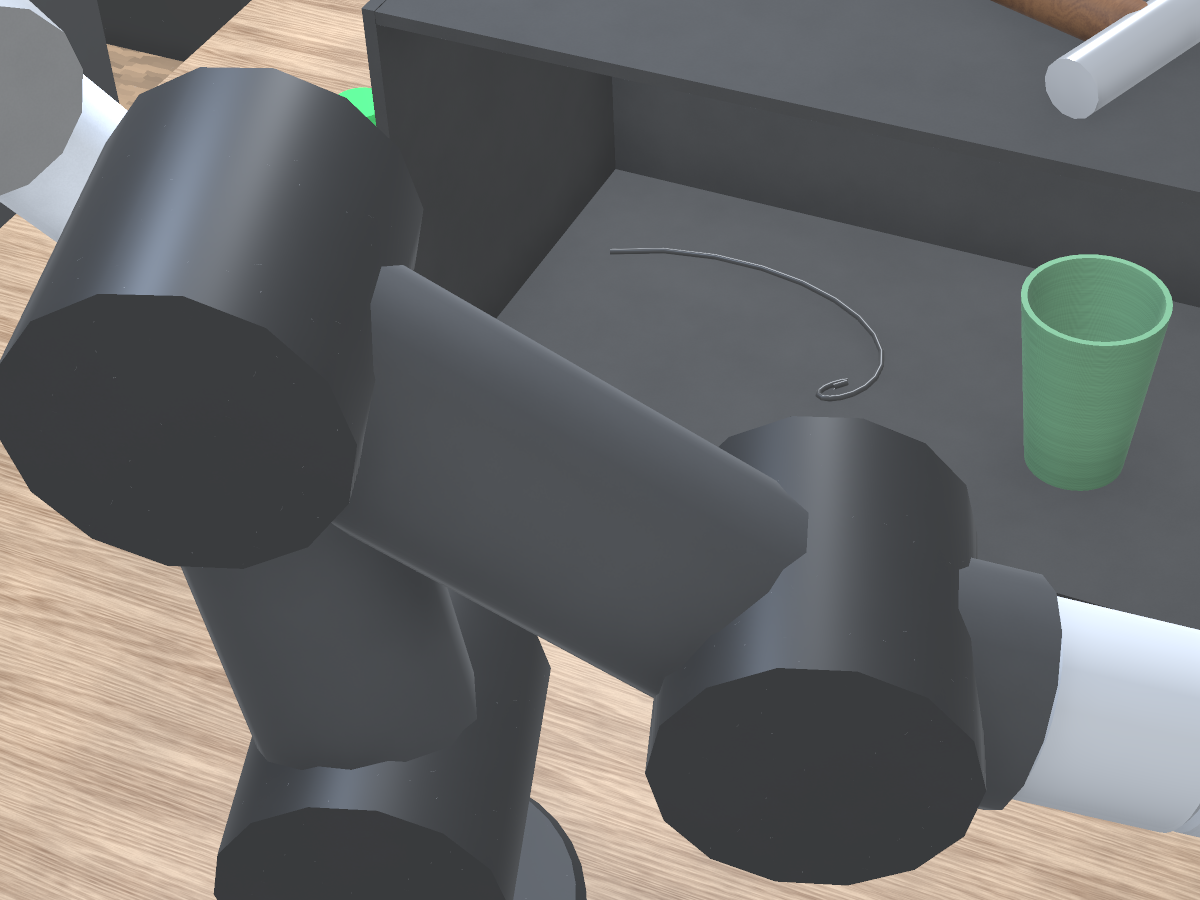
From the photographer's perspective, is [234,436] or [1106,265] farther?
[1106,265]

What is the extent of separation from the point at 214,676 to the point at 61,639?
0.267ft

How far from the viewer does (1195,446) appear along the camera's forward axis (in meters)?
1.099

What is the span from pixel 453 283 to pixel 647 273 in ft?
0.447

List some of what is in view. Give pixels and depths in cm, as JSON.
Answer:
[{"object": "cup", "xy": [1084, 376], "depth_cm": 101.9}]

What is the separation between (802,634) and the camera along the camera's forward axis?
67.2 cm

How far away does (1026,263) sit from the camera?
1.214m

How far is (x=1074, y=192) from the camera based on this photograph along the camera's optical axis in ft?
3.842

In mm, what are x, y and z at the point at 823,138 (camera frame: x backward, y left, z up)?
(-1221, -126, 175)

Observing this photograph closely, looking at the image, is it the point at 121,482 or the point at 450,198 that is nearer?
the point at 121,482

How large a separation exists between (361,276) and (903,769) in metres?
0.230

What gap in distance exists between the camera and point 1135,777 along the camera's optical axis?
72.1 centimetres

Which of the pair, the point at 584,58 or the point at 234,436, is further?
the point at 584,58

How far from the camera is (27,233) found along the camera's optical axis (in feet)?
4.223

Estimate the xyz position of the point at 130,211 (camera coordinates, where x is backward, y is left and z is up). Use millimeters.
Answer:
(-633, 137, 70)

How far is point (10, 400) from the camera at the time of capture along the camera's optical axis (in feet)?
2.076

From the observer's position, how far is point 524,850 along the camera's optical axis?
89.0 cm

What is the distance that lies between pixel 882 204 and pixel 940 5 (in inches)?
10.61
